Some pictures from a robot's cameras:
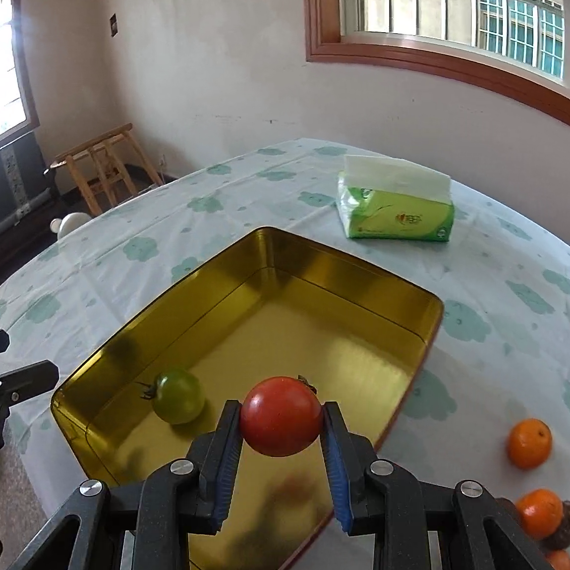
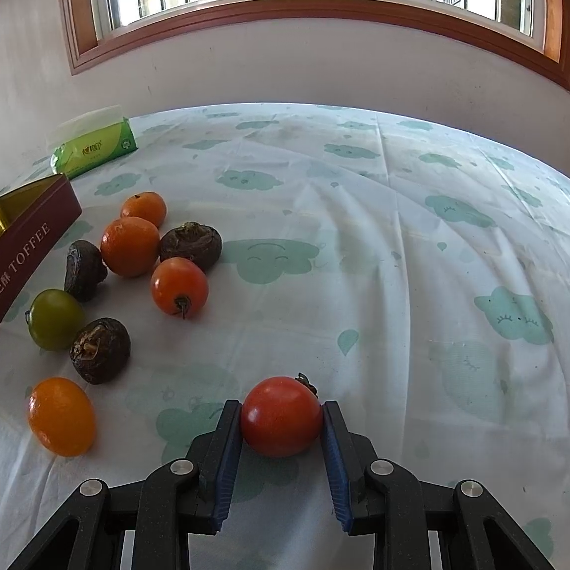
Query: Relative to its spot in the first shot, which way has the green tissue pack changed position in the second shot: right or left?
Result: left
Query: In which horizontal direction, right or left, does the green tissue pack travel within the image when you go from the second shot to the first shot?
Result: right
